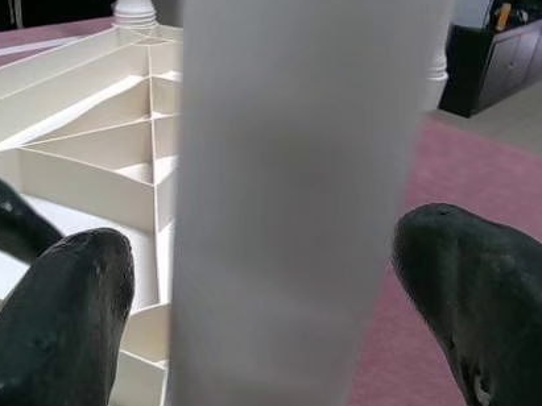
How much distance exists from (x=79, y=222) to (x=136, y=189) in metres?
0.044

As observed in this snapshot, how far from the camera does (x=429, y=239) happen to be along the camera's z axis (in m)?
0.091

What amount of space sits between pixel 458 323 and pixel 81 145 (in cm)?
32.0

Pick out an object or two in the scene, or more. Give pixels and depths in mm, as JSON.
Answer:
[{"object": "leg", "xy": [311, 181], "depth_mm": 60}]

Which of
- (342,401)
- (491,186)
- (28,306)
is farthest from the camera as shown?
(491,186)

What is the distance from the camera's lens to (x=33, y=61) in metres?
0.429

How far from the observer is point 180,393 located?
0.310 ft

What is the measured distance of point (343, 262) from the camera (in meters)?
0.073

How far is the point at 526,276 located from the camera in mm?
72

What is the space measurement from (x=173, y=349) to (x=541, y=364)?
0.184ft

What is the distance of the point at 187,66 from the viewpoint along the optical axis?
0.198ft

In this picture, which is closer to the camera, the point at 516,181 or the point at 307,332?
the point at 307,332

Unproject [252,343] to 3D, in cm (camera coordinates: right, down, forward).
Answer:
(-0.3, 2.1, 8.0)

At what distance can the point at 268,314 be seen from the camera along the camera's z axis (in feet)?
0.254

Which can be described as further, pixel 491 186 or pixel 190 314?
pixel 491 186

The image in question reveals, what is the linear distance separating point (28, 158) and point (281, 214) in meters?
0.302

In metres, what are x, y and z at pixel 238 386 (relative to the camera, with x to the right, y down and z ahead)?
(-0.005, 0.029, 0.084)

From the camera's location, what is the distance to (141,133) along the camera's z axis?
0.374 m
